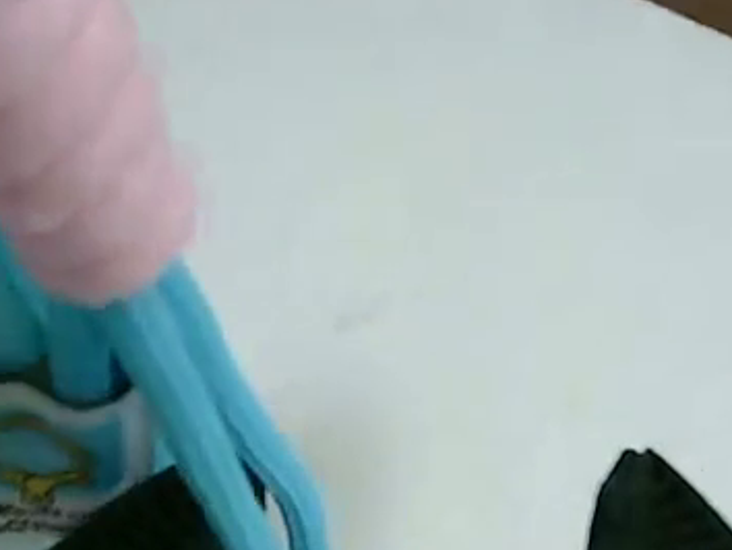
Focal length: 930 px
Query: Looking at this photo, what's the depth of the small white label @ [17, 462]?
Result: 121mm.
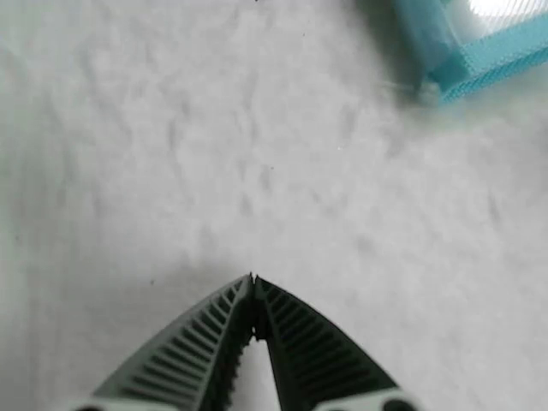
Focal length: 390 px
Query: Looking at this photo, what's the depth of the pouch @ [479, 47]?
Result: 136mm.
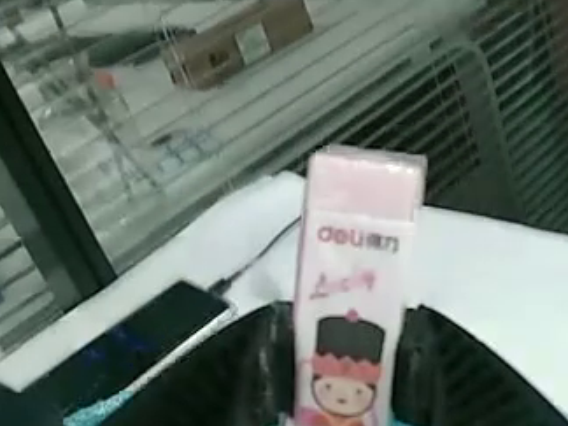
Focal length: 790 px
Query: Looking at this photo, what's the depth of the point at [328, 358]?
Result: 132mm.
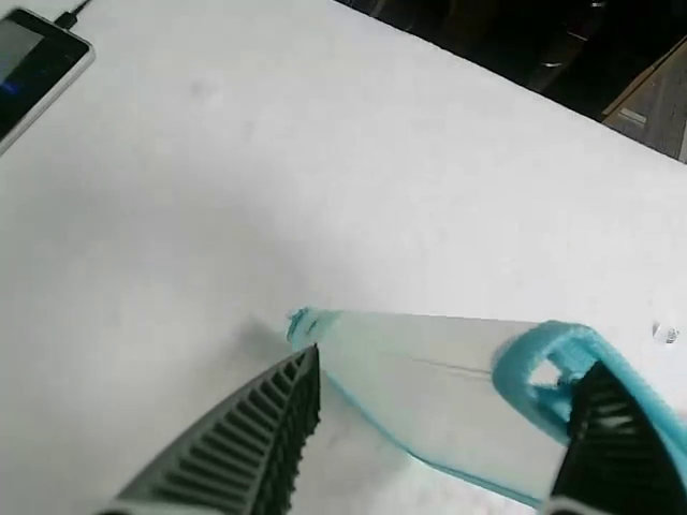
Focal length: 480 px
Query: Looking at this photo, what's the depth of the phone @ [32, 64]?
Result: 363mm.
